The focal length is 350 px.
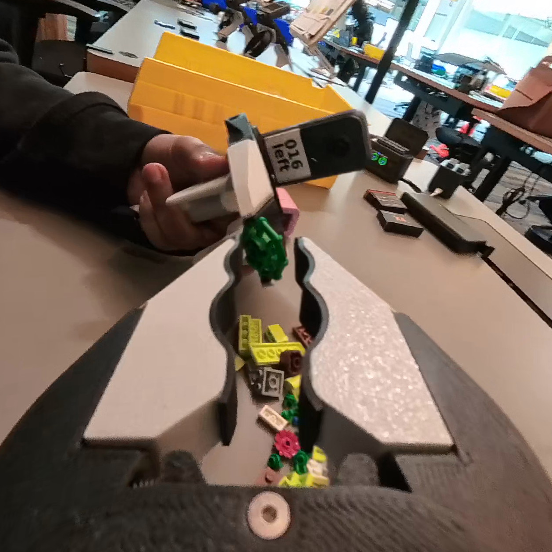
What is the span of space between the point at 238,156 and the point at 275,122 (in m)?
0.285

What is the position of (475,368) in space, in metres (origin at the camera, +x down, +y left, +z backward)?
(0.079, -0.171, -0.309)

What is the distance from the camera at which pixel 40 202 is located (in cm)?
29.7

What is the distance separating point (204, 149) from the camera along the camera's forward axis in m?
0.246

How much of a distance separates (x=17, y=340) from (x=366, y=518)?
8.65 inches

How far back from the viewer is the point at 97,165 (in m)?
0.277

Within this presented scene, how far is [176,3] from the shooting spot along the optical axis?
178.6 cm

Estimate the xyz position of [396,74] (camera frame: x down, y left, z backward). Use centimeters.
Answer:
(-174.5, -103.0, -303.5)

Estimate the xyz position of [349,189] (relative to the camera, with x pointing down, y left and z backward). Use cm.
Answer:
(-13.5, -11.2, -54.5)

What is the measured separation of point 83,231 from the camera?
0.287 metres

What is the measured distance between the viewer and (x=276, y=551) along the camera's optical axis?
0.047 metres

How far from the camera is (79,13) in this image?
0.832m

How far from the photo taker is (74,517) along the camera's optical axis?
53mm

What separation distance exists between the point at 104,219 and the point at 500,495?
1.053 ft

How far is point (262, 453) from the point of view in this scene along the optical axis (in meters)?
0.195
